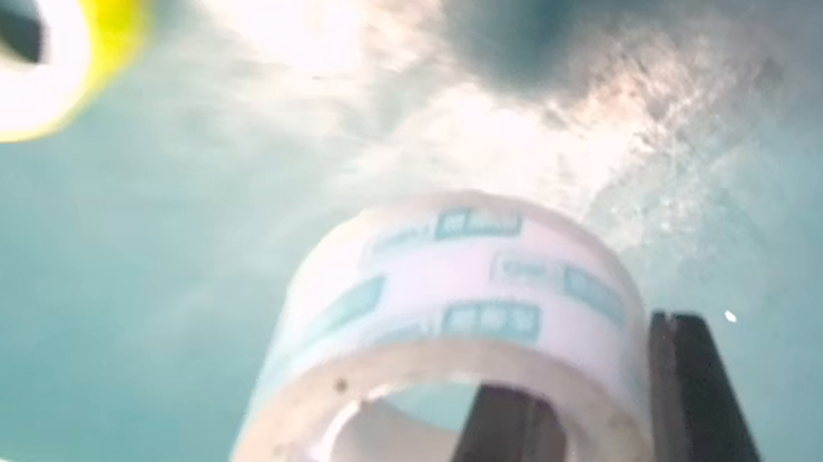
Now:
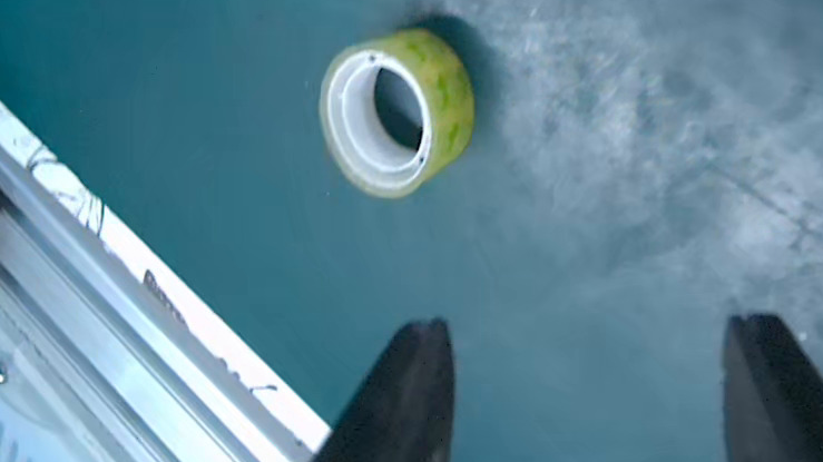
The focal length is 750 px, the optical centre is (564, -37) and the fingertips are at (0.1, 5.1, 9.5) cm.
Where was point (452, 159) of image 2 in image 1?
[125, 57]
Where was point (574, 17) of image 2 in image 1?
out of view
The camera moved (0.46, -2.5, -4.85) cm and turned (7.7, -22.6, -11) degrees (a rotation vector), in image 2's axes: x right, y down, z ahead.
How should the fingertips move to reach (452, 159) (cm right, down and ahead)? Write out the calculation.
Same point in image 1: (125, 57)
Lens distortion: small, but non-square pixels can throw off triangulation
Estimated depth ≈ 20.8 cm
Right of the camera ≈ -3.1 cm
Down from the camera ≈ 5.1 cm
From the fingertips = (right, down, depth) - fingertips = (-3.1, 5.1, 20.8) - (0.1, 5.1, 9.5) = (-3.2, 0.0, 11.3) cm
Would closing now pinch that exact spot? no
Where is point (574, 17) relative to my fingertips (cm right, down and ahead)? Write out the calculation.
Same point in image 1: out of view, so can't triangulate
Estimated depth ≈ 19.5 cm
Right of the camera = (x - centre x) · depth / focal length = (574 - 564) · 19.5 / 750 = 0.3 cm
Down from the camera = (y - centre y) · depth / focal length = (17 - (-37)) · 19.5 / 750 = 1.4 cm
From the fingertips = (right, down, depth) - fingertips = (0.3, 1.4, 19.5) - (0.1, 5.1, 9.5) = (0.2, -3.7, 10.0) cm
Would closing now pinch that exact spot? no
